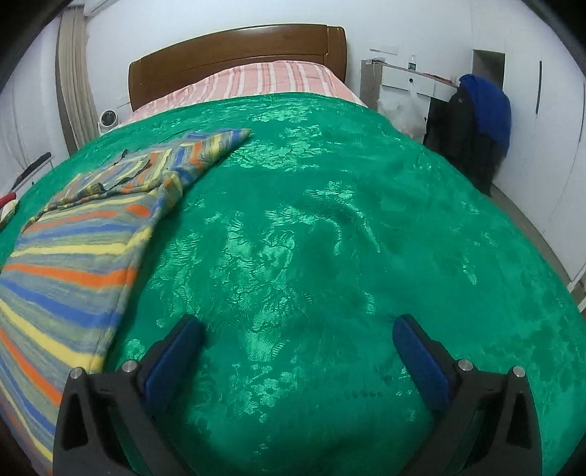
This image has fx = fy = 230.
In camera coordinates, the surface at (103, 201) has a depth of 19cm.
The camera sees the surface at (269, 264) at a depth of 12cm.
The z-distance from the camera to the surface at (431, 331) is 9cm.
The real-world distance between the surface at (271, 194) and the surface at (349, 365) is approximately 13cm.
